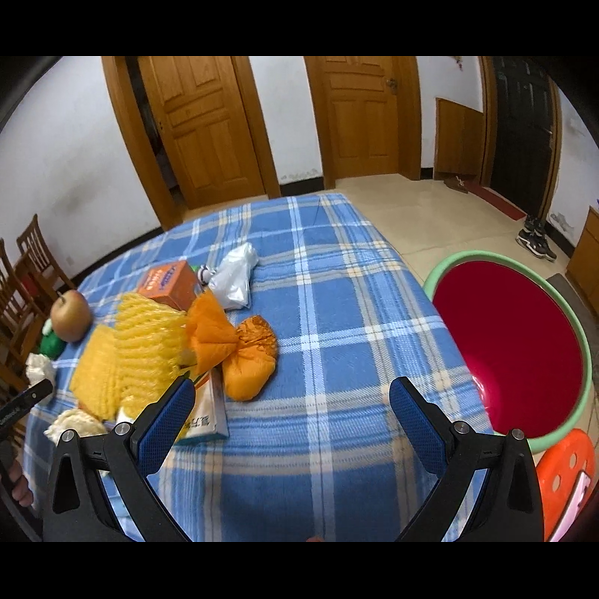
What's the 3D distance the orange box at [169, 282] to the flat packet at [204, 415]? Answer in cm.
11.2

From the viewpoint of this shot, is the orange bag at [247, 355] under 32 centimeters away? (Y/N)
Y

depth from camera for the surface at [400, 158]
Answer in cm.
169.2

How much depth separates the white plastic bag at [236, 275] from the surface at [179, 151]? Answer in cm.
125.1

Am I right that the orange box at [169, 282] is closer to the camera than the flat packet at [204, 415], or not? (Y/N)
N

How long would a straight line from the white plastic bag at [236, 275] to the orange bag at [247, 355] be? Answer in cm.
8.5

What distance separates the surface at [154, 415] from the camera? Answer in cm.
7.1

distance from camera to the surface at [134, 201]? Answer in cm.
131.3

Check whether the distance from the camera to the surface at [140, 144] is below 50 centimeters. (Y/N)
N

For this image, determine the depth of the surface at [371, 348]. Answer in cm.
15.4

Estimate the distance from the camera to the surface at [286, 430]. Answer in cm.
12.7

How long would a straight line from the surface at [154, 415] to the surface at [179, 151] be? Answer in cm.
218.4

